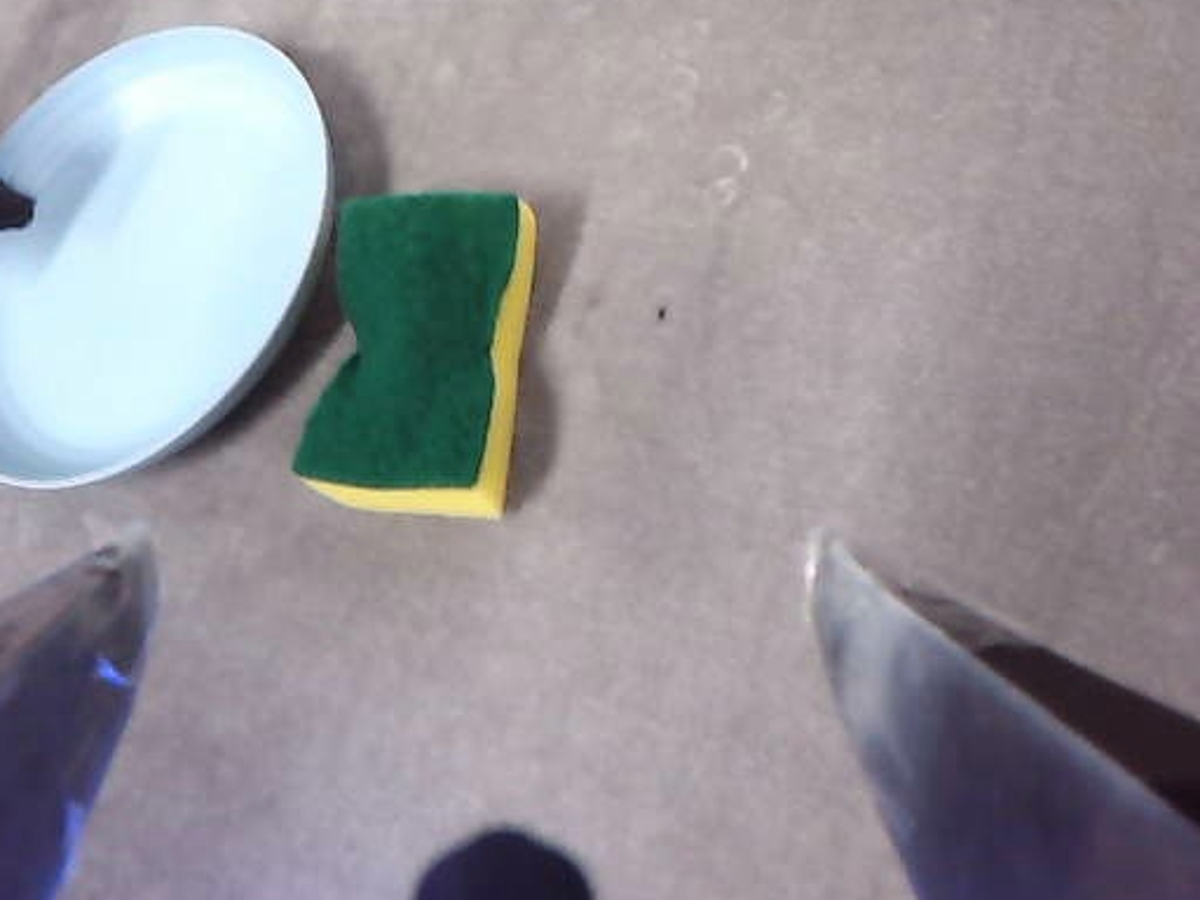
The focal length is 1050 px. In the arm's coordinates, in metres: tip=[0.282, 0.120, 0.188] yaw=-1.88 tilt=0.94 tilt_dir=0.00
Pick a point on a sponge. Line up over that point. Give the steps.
Sponge: pixel (413, 418)
Where the gripper would land: (736, 759)
Offset right in the picture ≈ -0.060 m
Offset up in the picture ≈ 0.074 m
Picture right, in the arm's axes = (cos(yaw), sin(yaw)) = (cos(-1.88), sin(-1.88)) = (-0.304, -0.953)
Picture up, in the arm's axes = (-sin(yaw), cos(yaw)) = (0.953, -0.304)
Move = offset right · picture right + offset up · picture up = -0.060 · (-0.304, -0.953) + 0.074 · (0.953, -0.304) = (0.089, 0.035) m
Goal = tip + move = (0.282, 0.120) + (0.089, 0.035) = (0.371, 0.155) m
Length of the move = √(0.089² + 0.035²) = 0.096 m
Already lined up (within 0.02 m)? 0.096 ≥ 0.02, so no
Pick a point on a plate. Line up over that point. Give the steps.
Plate: pixel (85, 336)
Where the gripper would land: (736, 759)
Offset right in the picture ≈ -0.246 m
Offset up in the picture ≈ 0.172 m
Picture right, in the arm's axes = (cos(yaw), sin(yaw)) = (cos(-1.88), sin(-1.88)) = (-0.304, -0.953)
Picture up, in the arm's axes = (-sin(yaw), cos(yaw)) = (0.953, -0.304)
Move = offset right · picture right + offset up · picture up = -0.246 · (-0.304, -0.953) + 0.172 · (0.953, -0.304) = (0.239, 0.182) m
Goal = tip + move = (0.282, 0.120) + (0.239, 0.182) = (0.521, 0.302) m
Length of the move = √(0.239² + 0.182²) = 0.300 m
Already lined up (within 0.02 m)? 0.300 ≥ 0.02, so no
